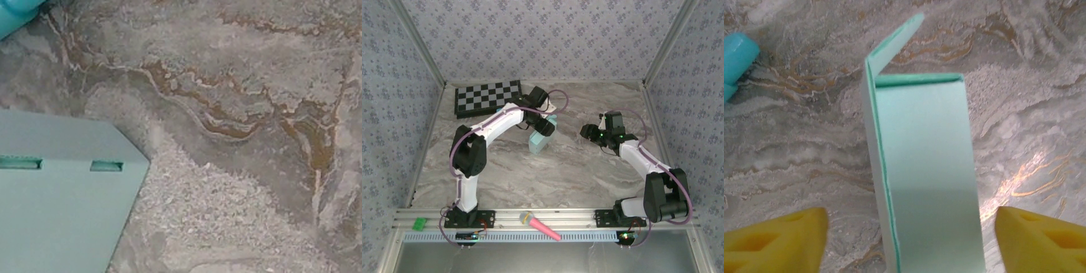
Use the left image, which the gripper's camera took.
Between the point at (x=274, y=102) and the point at (x=40, y=77), the one closer to the camera is the point at (x=274, y=102).
In the comparison between the point at (x=353, y=109) and the point at (x=122, y=194), the closer to the camera is the point at (x=353, y=109).
The range from the camera to the point at (x=1, y=238) is two hundred fifteen millimetres.
The depth at the point at (x=54, y=159) is two hundred seventeen millimetres.
The depth of the point at (x=31, y=29) is three hundred fifty-six millimetres.
